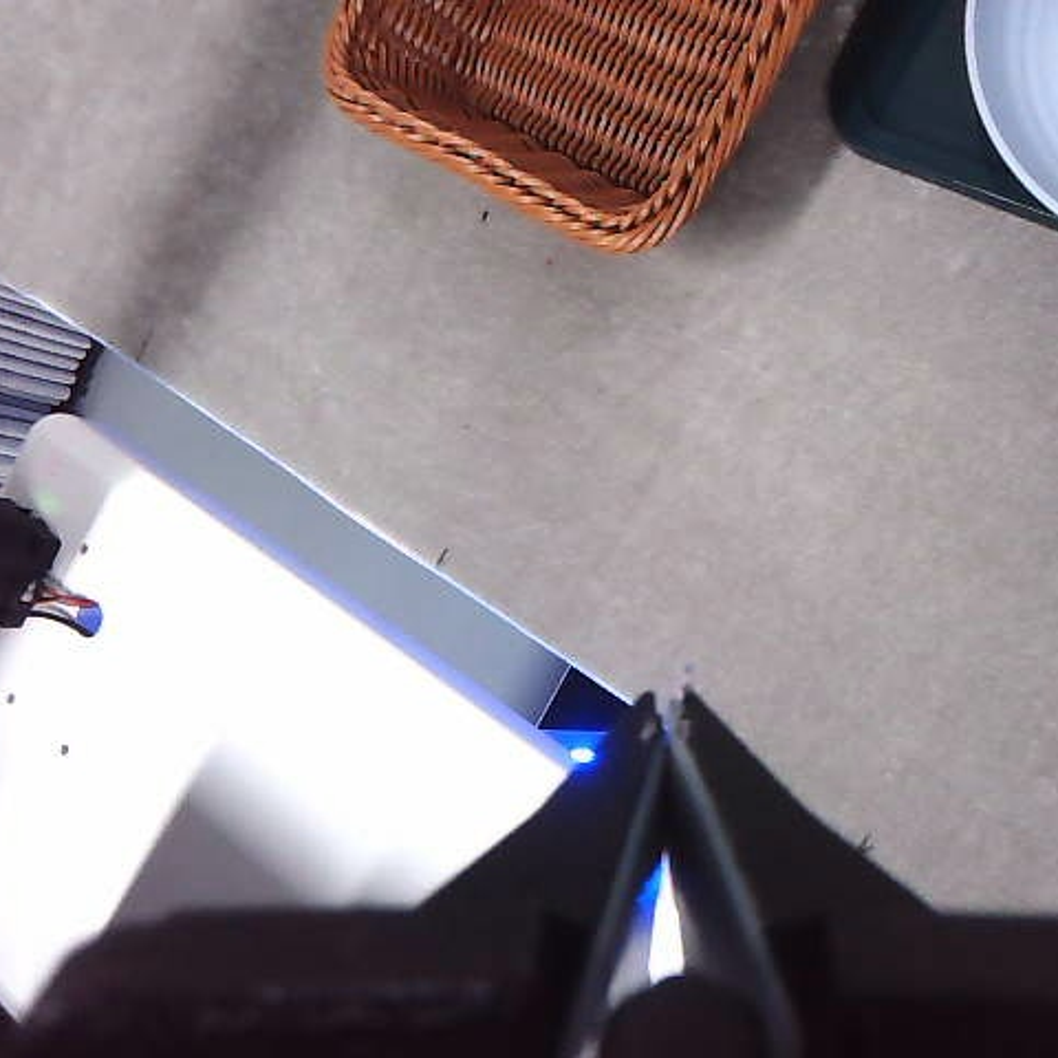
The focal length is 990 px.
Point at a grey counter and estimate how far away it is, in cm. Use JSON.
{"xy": [869, 508], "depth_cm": 37.6}
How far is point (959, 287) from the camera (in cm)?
37.2
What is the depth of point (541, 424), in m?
0.432
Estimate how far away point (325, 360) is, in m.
0.478
